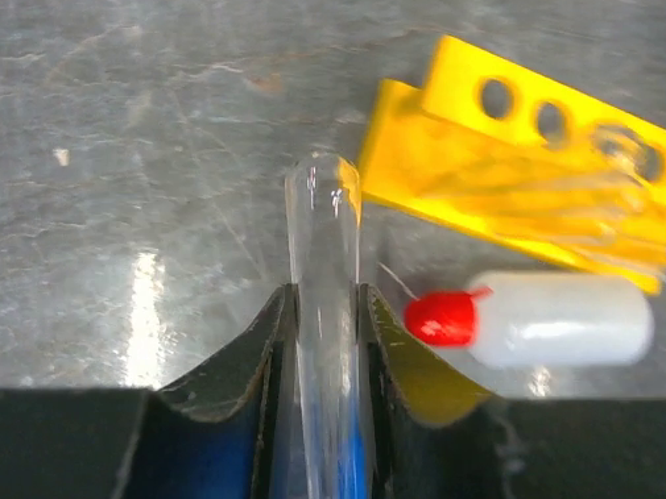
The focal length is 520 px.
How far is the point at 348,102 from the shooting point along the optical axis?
1.069 feet

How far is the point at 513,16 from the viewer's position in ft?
1.137

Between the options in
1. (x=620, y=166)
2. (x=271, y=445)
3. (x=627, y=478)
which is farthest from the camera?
(x=620, y=166)

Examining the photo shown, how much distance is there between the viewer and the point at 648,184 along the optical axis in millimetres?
270

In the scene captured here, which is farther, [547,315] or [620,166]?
[547,315]

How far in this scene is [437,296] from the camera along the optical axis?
307 mm

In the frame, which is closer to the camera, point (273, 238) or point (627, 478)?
point (627, 478)

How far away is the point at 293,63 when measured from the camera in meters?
0.317

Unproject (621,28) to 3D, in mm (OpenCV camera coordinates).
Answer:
(209, -160, 365)

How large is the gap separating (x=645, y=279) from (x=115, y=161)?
0.362m

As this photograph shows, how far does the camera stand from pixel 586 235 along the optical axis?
32.8 centimetres

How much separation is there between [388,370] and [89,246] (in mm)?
260

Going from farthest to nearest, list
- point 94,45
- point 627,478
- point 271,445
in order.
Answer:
point 94,45, point 271,445, point 627,478

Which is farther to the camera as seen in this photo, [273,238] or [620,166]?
[273,238]

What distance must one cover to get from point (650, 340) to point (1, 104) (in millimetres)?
457

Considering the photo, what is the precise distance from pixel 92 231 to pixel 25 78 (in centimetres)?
9.4

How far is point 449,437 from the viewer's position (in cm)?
4.1

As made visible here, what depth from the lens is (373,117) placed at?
0.326 meters

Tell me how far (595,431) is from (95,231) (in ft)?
1.010

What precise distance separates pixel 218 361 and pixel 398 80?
0.280 meters

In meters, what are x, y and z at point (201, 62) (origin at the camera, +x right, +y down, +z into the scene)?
(-0.079, -0.112, 0.306)

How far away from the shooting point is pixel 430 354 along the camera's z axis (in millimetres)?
95

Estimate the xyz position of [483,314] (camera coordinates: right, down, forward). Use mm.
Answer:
(87, 38, 302)
